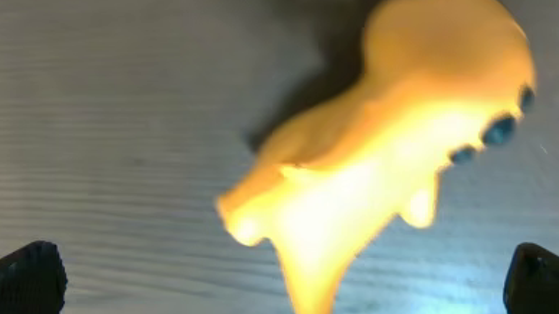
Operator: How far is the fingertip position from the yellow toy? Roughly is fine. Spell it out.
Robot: Three inches.
